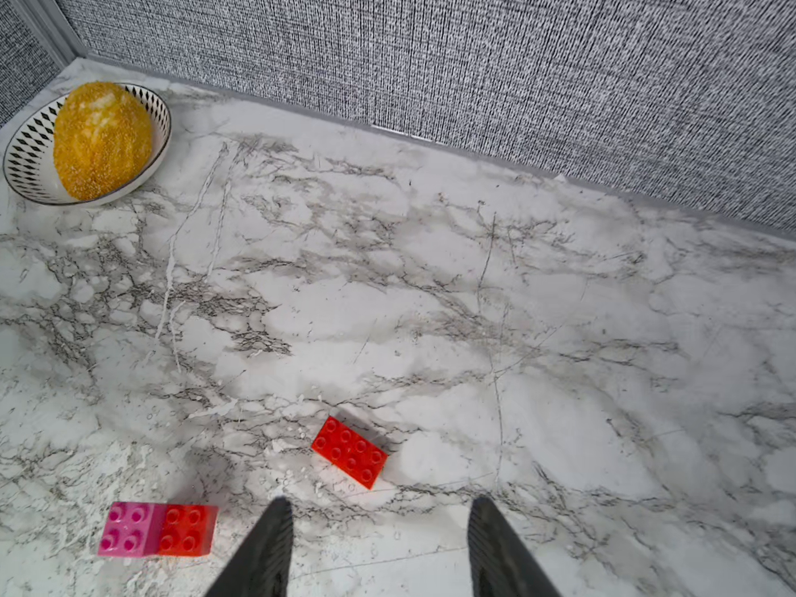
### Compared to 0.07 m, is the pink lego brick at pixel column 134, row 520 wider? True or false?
False

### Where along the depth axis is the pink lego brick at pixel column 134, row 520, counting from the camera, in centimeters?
Around 26.9 cm.

